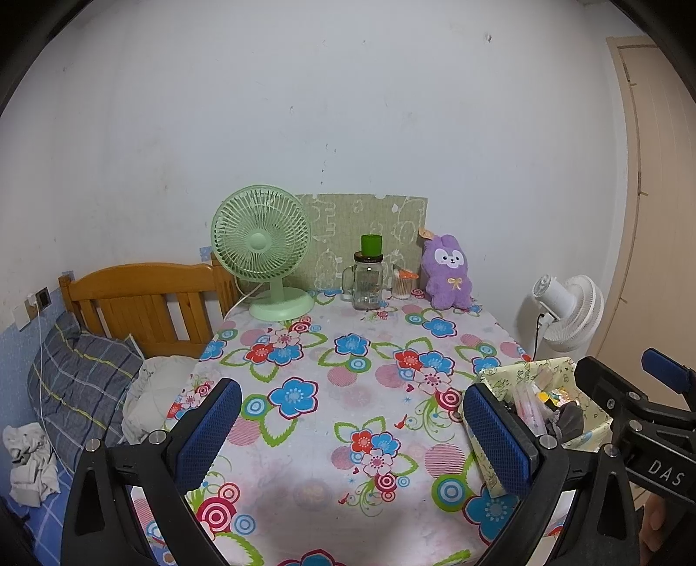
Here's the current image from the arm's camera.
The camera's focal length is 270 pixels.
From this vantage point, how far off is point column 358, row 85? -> Somewhere near 54.9 centimeters.
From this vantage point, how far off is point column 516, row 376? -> Somewhere near 32.5 centimeters.
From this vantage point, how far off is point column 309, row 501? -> Somewhere near 25.1 centimeters.
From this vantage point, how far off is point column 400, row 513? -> Somewhere near 23.5 centimeters.
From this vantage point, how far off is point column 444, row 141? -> Somewhere near 63.1 centimeters.
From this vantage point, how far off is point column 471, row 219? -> Somewhere near 73.9 centimeters.
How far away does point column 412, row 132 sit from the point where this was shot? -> Around 61.9 centimeters.
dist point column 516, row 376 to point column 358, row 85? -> Best guess: 76.7 centimeters.
